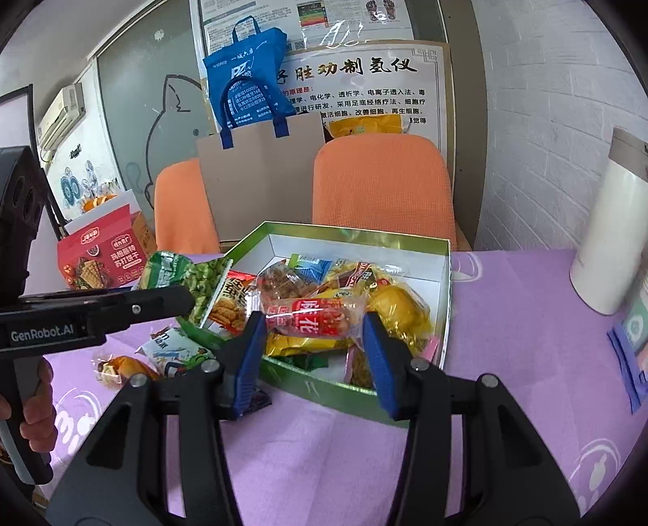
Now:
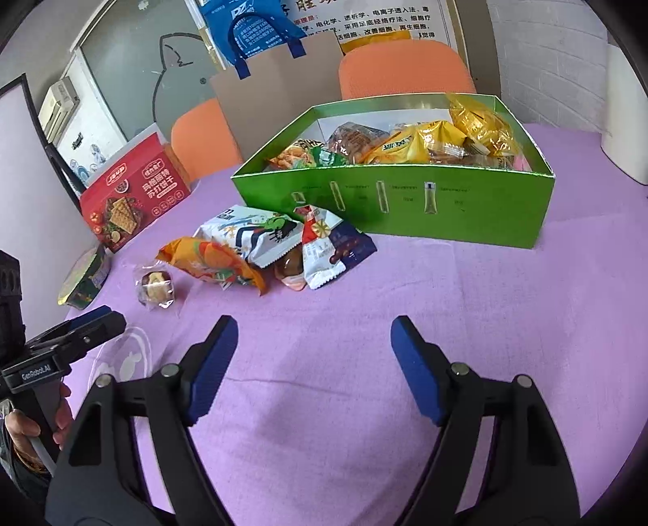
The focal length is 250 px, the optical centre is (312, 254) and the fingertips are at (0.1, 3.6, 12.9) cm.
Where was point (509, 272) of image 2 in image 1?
[376, 450]
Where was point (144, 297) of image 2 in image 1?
[99, 376]
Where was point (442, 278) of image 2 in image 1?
[313, 443]
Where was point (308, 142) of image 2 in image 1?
[238, 284]
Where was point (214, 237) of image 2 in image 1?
[150, 360]
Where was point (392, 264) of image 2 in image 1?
[278, 420]
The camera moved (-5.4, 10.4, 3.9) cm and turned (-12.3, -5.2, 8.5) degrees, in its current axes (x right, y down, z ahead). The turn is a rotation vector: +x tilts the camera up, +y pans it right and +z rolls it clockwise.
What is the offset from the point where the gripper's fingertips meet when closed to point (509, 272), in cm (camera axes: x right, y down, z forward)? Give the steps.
Same point in image 1: (376, 450)
Lens distortion: too large to triangulate
Depth ≈ 14.1 cm
Right of the camera ≈ 14.5 cm
Down from the camera ≈ 1.3 cm
From the fingertips = (right, down, depth) − fingertips = (14.5, 1.3, 14.1) − (0.1, 3.6, 12.9) = (14.4, -2.3, 1.2) cm
If I closed now, would that point be between the fingertips? no
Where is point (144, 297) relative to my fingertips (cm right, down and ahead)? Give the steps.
Same point in image 1: (99, 376)
Lens distortion: too large to triangulate
Depth ≈ 21.8 cm
Right of the camera ≈ -17.9 cm
Down from the camera ≈ 4.5 cm
From the fingertips = (right, down, depth) − fingertips = (-17.9, 4.5, 21.8) − (0.1, 3.6, 12.9) = (-18.0, 0.9, 8.9) cm
If I closed now, would that point be between the fingertips? no
